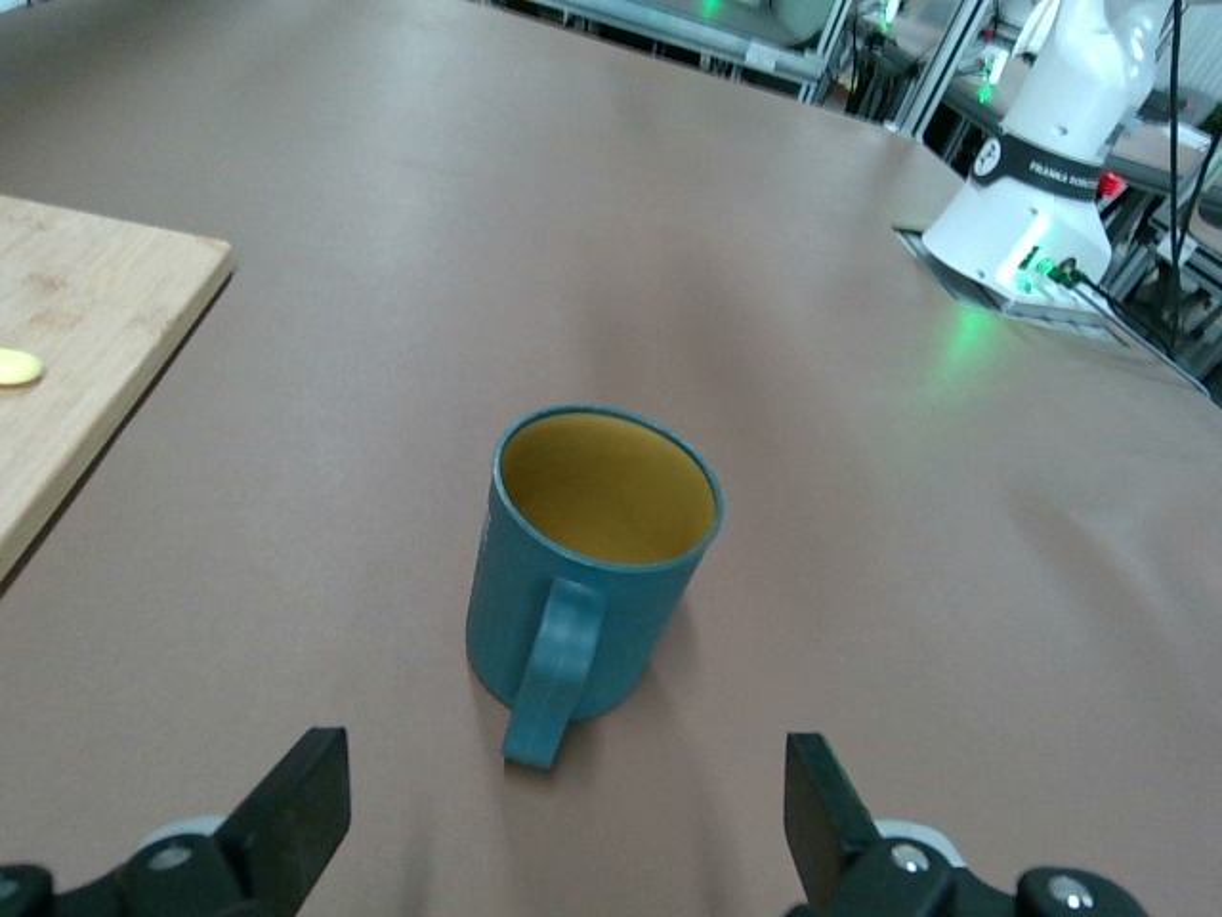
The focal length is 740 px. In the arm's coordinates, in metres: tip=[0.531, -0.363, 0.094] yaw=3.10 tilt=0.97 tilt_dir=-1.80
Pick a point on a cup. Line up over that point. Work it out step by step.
Cup: pixel (604, 505)
Spot straight below the gripper: (503, 909)
Gap right in the image ≈ 0.020 m
Gap up in the image ≈ 0.134 m
Image right, in the arm's axes = (cos(yaw), sin(yaw)) = (cos(3.10), sin(3.10)) = (-0.999, 0.042)
Image up, in the arm's axes = (-sin(yaw), cos(yaw)) = (-0.042, -0.999)
Move = gap right × image right + gap up × image up = 0.020 × (-0.999, 0.042) + 0.134 × (-0.042, -0.999) = (-0.026, -0.133) m
New position = tip + move = (0.531, -0.363) + (-0.026, -0.133) = (0.505, -0.496) m
Length of the move = √((-0.026)² + (-0.133)²) = 0.136 m
Lined up to begin with (within 0.02 m)? 0.136 ≥ 0.02, so no
